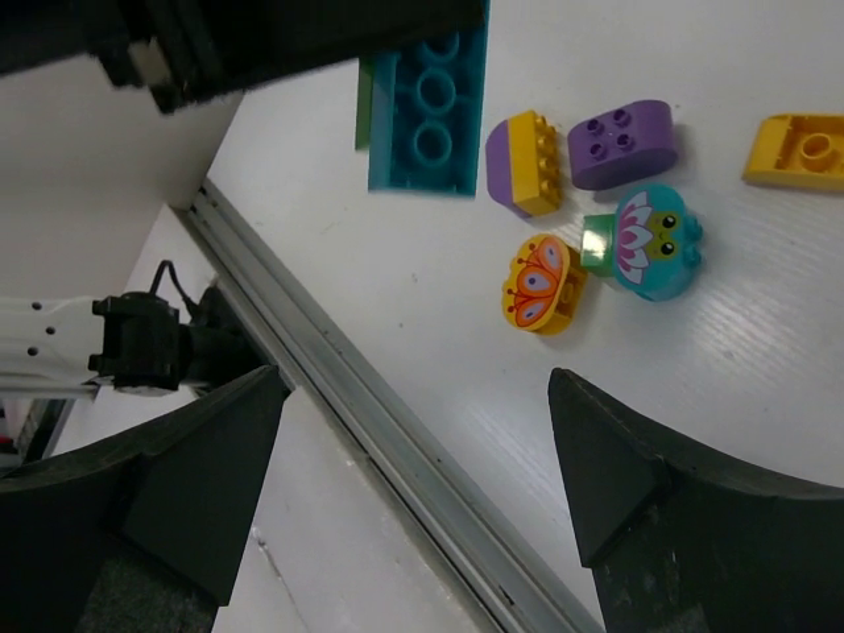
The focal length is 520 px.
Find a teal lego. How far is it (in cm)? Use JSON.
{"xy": [429, 85], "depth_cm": 16.1}
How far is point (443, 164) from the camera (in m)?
0.17
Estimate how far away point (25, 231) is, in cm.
62.8
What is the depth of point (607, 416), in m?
0.10
